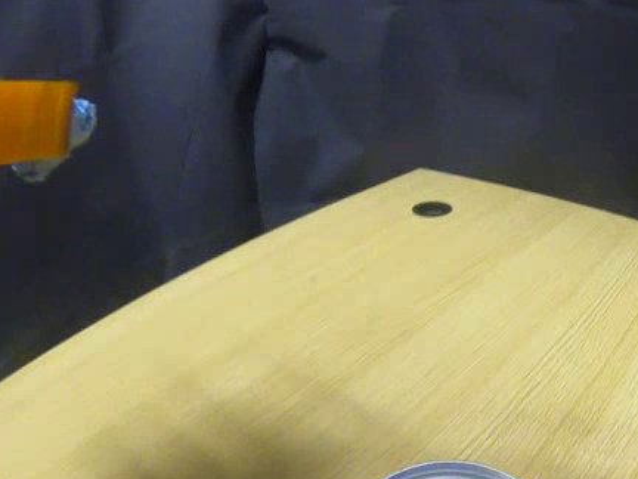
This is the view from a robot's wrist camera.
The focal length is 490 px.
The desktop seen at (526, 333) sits 30.6 cm from the camera.
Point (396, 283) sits 40.2 cm from the camera.
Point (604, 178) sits 50.7 cm from the camera.
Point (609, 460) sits 18.7 cm from the camera.
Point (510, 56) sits 53.5 cm from the camera.
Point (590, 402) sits 23.0 cm from the camera.
